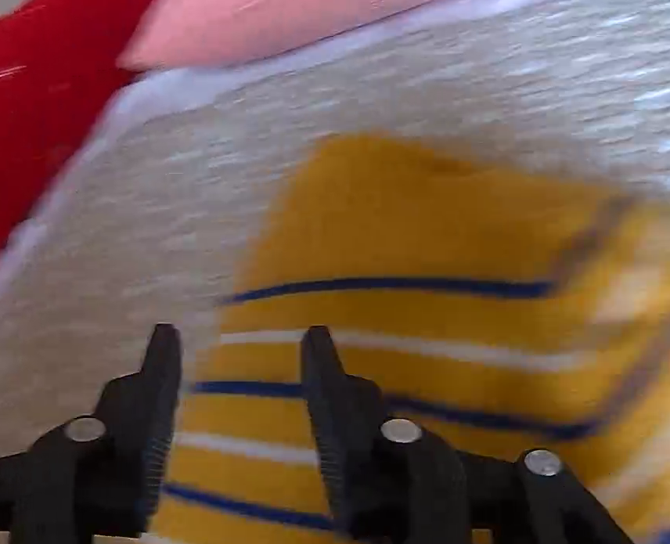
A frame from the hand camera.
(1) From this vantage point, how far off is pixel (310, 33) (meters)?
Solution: Around 0.422 meters
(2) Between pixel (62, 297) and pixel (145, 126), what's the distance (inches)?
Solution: Around 10.0 inches
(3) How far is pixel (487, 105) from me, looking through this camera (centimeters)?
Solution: Around 30.4 centimeters
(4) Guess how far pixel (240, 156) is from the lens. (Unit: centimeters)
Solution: Around 39.5 centimeters
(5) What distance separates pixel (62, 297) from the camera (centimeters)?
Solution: Around 37.9 centimeters
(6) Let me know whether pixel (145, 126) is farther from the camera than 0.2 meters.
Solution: Yes
